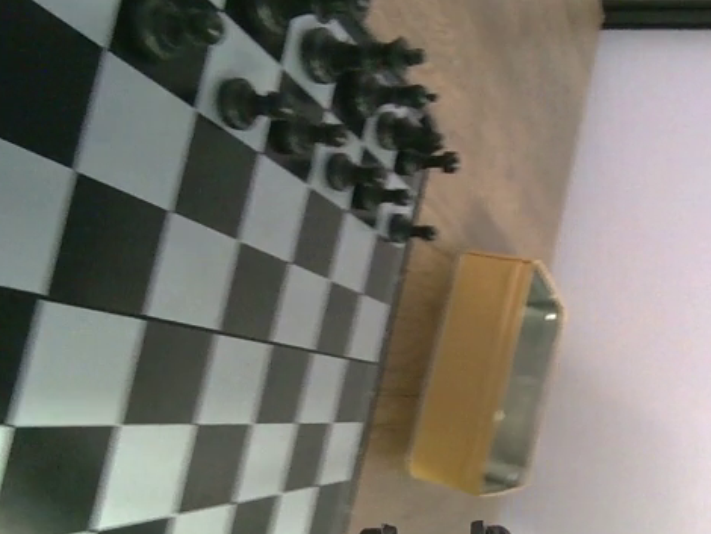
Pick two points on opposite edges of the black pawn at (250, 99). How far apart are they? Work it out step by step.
Actual span: about 1.9 cm
Edge pixels: (218, 110), (273, 92)
Span in pixels = sqrt((273 - 218)^2 + (110 - 92)^2) = 58 px
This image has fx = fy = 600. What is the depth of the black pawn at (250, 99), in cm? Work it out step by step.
Depth = focal length * actual span / span in pixels = 600 * 1.9 / 58 = 19.7 cm
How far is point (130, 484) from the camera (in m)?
0.182
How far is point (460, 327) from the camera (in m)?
0.441
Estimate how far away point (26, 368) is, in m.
0.144
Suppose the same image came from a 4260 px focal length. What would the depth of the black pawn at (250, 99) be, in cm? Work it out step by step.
Depth = focal length * actual span / span in pixels = 4260 * 1.9 / 58 = 139.6 cm
